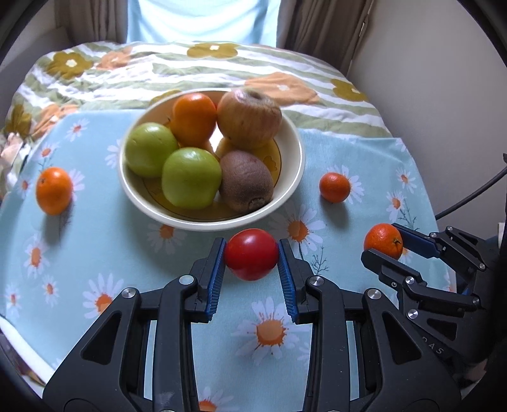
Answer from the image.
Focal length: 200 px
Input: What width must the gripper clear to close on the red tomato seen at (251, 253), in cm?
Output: 3.0 cm.
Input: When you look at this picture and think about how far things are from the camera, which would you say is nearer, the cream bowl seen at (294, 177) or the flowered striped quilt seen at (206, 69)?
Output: The cream bowl.
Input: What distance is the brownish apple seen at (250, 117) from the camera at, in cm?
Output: 17.5 cm.
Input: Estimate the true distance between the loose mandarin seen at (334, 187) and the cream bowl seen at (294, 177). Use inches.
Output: 1.9 in.
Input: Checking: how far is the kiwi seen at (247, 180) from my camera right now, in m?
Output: 0.160 m.
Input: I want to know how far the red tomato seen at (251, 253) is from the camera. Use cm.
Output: 10.3 cm.
